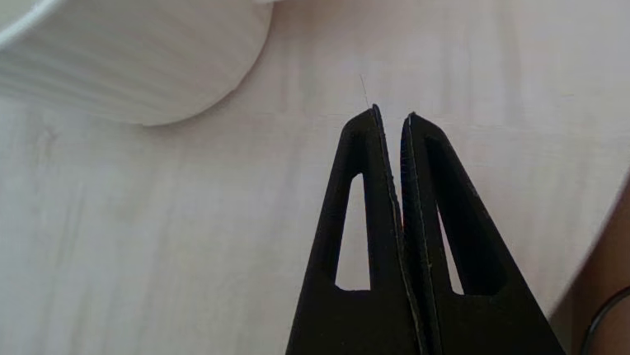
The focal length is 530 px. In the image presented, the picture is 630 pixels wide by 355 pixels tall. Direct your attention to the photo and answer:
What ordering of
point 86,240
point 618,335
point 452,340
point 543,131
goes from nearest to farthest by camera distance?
point 452,340, point 543,131, point 86,240, point 618,335

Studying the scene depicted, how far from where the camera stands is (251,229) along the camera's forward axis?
0.623 feet

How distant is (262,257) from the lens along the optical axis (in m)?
0.19

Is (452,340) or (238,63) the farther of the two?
(238,63)

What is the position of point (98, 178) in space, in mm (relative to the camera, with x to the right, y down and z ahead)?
(-81, 0, 207)

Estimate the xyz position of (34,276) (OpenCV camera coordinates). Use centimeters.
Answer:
(-10.7, 3.8, 21.3)

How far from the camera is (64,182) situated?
0.21 m

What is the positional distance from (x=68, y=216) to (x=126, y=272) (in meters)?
0.03

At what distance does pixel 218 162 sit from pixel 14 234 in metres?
0.09

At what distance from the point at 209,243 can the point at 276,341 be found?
0.136ft

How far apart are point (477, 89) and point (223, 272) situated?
0.11 m

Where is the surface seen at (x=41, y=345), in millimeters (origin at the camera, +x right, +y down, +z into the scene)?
(-102, 63, 210)

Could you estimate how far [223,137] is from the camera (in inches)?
7.67

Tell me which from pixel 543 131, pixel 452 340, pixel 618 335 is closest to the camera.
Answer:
pixel 452 340

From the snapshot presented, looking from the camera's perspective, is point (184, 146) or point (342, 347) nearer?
point (342, 347)

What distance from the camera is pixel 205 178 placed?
19.6cm

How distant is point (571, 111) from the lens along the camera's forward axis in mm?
159

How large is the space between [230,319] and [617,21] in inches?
6.33

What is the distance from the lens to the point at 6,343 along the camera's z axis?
214 mm

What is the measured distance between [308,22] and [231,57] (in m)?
0.03

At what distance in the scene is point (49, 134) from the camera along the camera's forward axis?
0.699ft

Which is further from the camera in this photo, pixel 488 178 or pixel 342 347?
pixel 488 178

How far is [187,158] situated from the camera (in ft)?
0.65
